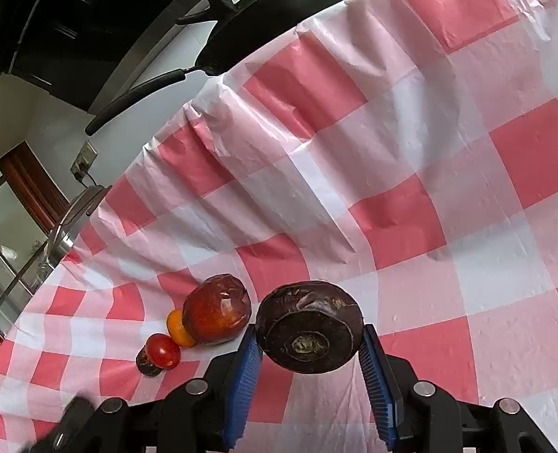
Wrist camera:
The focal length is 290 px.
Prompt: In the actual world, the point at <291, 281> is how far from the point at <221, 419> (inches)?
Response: about 6.8 in

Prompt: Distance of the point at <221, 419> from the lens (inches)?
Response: about 2.5 in

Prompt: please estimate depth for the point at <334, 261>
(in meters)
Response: about 0.217 m

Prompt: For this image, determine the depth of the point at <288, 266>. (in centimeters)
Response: about 23.6 cm

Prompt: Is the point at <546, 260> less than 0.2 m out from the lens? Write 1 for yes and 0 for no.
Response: 1

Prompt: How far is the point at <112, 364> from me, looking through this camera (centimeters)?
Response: about 28.1 cm

